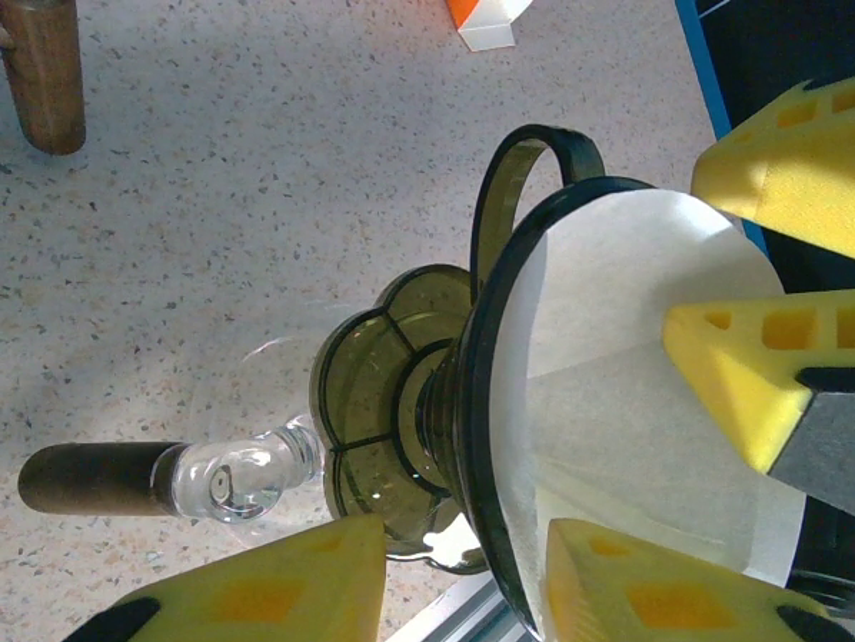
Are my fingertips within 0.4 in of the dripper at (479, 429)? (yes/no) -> no
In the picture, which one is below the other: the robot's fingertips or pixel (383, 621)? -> pixel (383, 621)
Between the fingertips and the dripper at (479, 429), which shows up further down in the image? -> the fingertips
